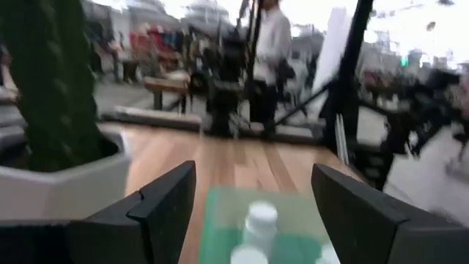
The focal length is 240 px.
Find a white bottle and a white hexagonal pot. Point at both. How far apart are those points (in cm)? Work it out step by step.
White bottle: at (259, 232), depth: about 28.2 cm
White hexagonal pot: at (64, 194), depth: about 20.3 cm
Difference in the image plane: about 18.8 cm
Depth difference = 28.2 - 20.3 = 7.9 cm
Total distance = sqrt(difference in the image plane^2 + depth difference^2) = sqrt(18.8^2 + 7.9^2) = 20.4 cm
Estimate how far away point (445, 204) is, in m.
2.44
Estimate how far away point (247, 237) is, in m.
0.29
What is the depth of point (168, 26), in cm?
447.4
